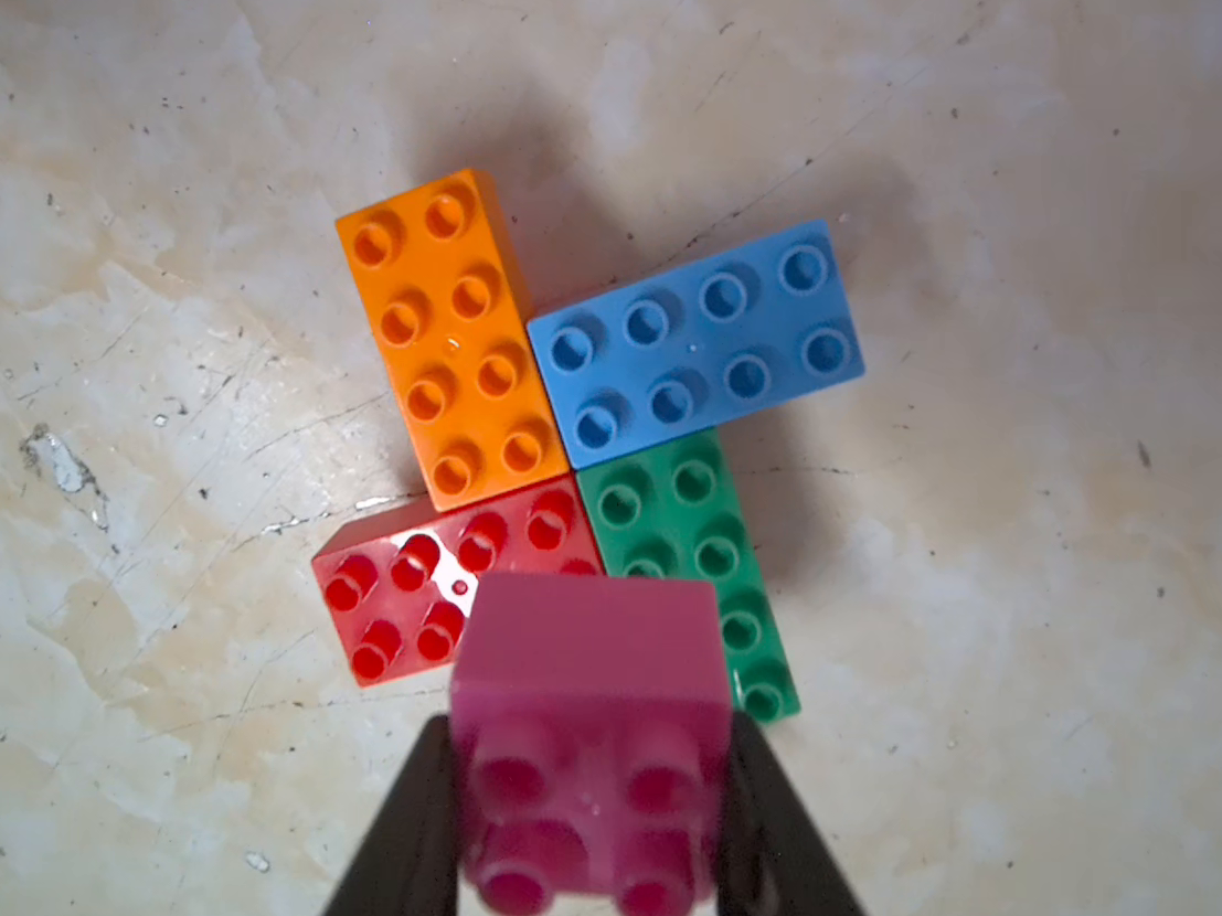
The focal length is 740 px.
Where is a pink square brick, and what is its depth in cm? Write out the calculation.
Location: (590, 669)
Endpoints: (454, 742), (725, 757)
Size in pixels = √((725 - 454)² + (757 - 742)²) = 271 px
Physical size ≈ 3.1 cm
Distance from the camera = focal length · physical size / size in pixels = 740 · 3.1 / 271 = 8.5 cm
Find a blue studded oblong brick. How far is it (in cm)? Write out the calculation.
Location: (722, 338)
Endpoints: (549, 397), (845, 295)
Size in pixels = √((845 - 549)² + (397 - 295)²) = 313 px
Physical size ≈ 6.3 cm
Distance from the camera = focal length · physical size / size in pixels = 740 · 6.3 / 313 = 14.9 cm
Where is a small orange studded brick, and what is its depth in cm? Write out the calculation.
Location: (427, 245)
Endpoints: (408, 192), (511, 490)
Size in pixels = √((511 - 408)² + (490 - 192)²) = 315 px
Physical size ≈ 6.3 cm
Distance from the camera = focal length · physical size / size in pixels = 740 · 6.3 / 315 = 14.8 cm
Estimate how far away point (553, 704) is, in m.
0.084
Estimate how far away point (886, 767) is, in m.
0.204
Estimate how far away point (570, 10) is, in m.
0.182
